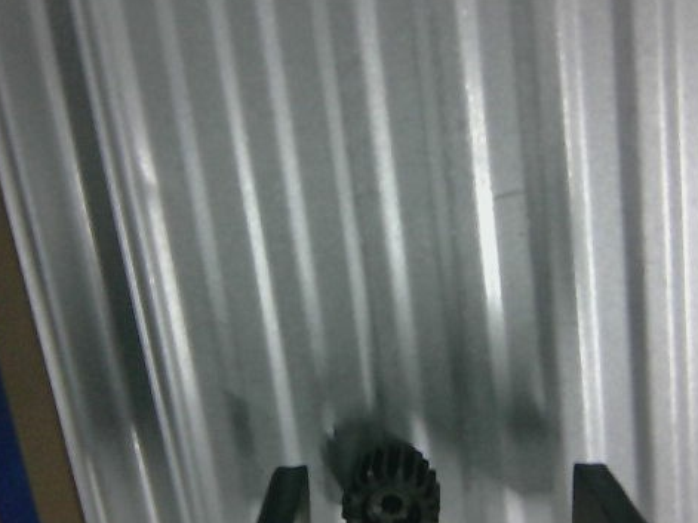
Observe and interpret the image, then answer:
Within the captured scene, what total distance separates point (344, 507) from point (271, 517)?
0.026 m

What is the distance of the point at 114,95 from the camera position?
14.5cm

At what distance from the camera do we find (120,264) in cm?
15.4

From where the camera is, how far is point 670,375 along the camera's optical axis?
0.501ft

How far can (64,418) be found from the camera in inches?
6.36

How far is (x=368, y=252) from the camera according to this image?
150mm

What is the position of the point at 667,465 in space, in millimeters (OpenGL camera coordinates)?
(74, -48, -158)

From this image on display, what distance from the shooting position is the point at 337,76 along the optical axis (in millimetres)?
142

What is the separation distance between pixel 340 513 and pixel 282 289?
0.057 m

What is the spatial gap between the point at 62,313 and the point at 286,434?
0.056 m

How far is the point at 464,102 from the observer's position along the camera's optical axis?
0.141 m

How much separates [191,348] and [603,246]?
0.094m

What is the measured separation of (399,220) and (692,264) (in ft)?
0.213

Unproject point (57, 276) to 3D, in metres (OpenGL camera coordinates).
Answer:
(-0.063, -0.003, -0.153)

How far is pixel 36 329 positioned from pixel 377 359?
0.077m

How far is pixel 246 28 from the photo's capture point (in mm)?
140

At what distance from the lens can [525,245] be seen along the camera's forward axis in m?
0.148

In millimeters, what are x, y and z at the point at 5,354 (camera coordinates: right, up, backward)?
(-78, -21, -161)
